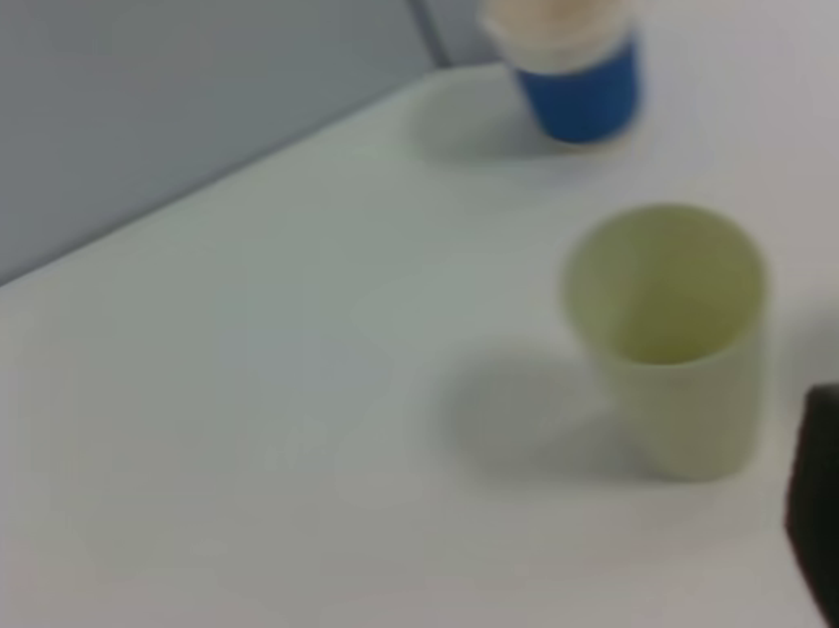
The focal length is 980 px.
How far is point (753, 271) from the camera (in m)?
0.323
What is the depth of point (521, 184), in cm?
52.7
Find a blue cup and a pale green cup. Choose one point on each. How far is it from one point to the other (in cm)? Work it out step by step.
Blue cup: at (573, 44), depth ≈ 47.0 cm
Pale green cup: at (667, 335), depth ≈ 37.8 cm
Offset in the image plane ≈ 13.0 cm
Depth offset = 47.0 - 37.8 = 9.2 cm
Straight-line distance = √(offset in the image plane² + depth offset²) = √(13.0² + 9.2²) = 15.9 cm
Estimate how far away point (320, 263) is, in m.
0.542
